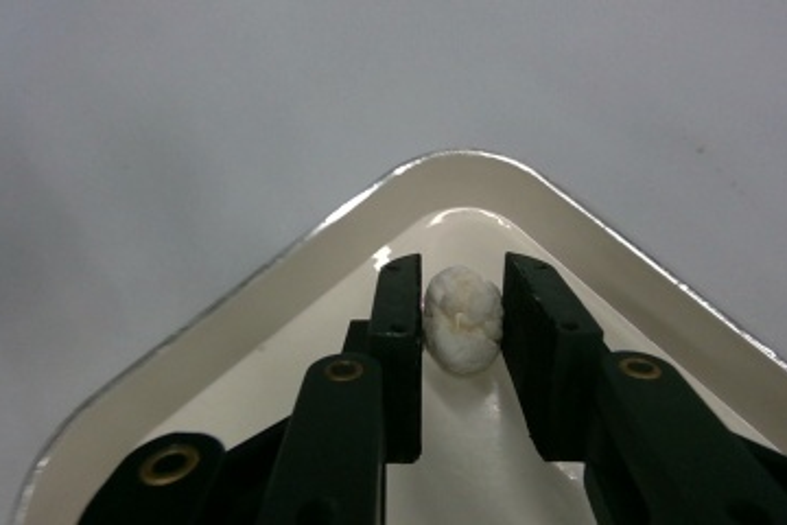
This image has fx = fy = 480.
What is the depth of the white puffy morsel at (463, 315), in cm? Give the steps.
True size ≈ 2.1 cm
Edges: (463, 267), (463, 372)
Size in the image = 372 - 267 = 105 px
Depth = focal length · true size / size in the image = 480 · 2.1 / 105 = 9.6 cm
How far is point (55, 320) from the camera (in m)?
0.14
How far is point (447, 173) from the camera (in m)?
0.14
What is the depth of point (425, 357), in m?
0.11
